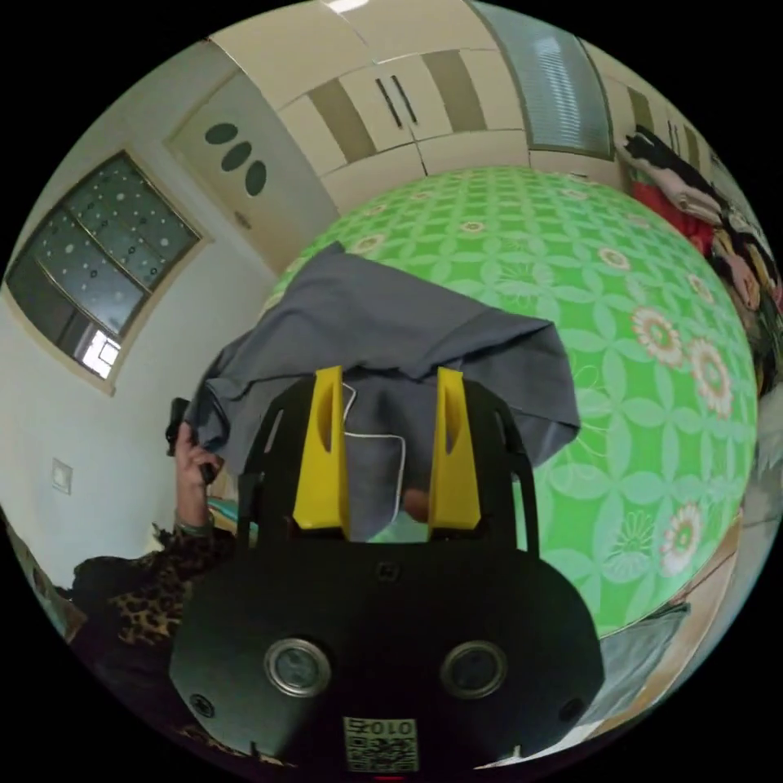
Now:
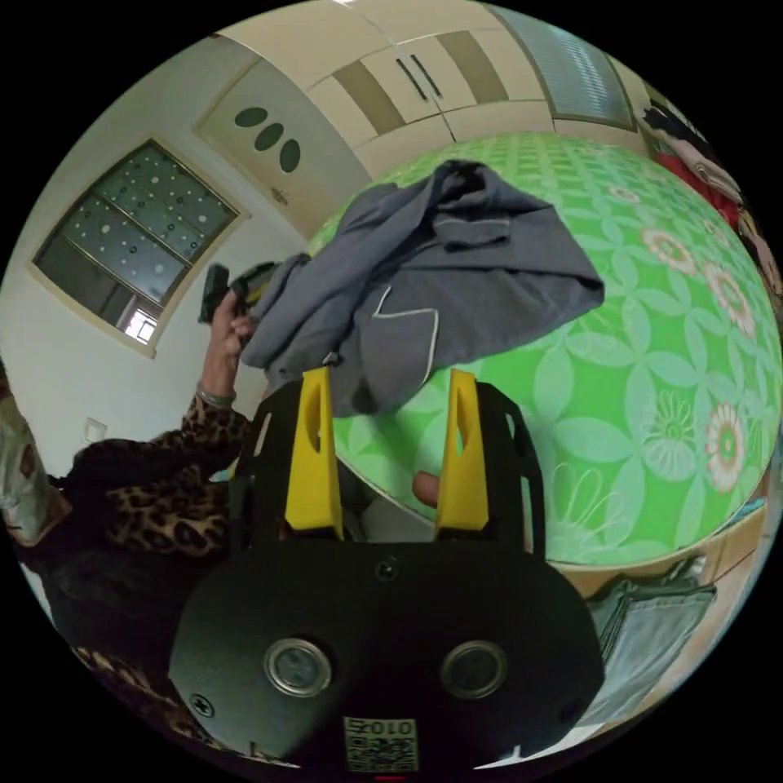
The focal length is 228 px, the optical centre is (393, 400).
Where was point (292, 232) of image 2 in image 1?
[254, 259]
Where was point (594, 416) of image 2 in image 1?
[566, 547]
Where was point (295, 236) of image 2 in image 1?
[258, 263]
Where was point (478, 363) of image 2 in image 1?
hidden
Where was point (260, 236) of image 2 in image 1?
[222, 262]
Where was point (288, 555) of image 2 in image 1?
on the gripper
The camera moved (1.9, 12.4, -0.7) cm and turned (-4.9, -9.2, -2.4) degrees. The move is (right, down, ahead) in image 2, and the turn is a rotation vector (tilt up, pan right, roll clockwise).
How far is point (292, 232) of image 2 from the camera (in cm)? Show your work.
Same point in image 1: (254, 259)
Lens distortion: too large to triangulate
Depth ≈ 193.1 cm
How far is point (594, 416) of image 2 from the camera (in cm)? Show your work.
Same point in image 1: (566, 547)
Lens distortion: too large to triangulate
Depth ≈ 14.5 cm
